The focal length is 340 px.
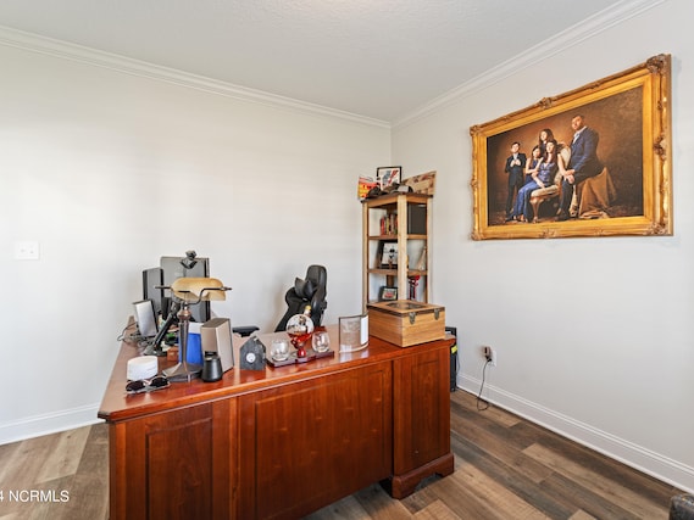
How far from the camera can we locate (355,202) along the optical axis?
3.50 metres

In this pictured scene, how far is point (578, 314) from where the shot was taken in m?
2.11

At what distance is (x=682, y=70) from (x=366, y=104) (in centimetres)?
219

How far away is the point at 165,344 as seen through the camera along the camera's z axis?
1648 mm

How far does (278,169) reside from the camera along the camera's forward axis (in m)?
3.07

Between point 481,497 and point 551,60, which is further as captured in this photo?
point 551,60

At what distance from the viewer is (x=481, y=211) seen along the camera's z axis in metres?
2.68

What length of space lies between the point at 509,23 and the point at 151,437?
271 centimetres

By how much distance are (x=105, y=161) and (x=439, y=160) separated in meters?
2.67

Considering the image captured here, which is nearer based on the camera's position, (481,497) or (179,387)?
(179,387)

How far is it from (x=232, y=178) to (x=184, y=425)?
2.18 meters

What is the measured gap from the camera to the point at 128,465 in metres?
1.03

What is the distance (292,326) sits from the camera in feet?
4.89

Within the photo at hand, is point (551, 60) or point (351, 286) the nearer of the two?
point (551, 60)

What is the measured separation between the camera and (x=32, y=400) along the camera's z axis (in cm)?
224

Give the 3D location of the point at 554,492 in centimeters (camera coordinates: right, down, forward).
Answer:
(104, 117, 167)

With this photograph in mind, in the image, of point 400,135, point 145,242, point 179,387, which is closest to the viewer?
point 179,387

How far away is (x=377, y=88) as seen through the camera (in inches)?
112

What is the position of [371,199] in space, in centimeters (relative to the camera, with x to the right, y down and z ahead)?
(25, -62, 339)

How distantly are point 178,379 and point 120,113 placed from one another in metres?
2.21

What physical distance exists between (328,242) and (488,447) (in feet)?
7.00

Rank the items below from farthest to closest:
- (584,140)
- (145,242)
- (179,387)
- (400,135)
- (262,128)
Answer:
(400,135)
(262,128)
(145,242)
(584,140)
(179,387)

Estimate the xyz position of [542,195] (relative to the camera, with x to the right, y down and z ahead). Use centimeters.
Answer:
(133, -44, 227)
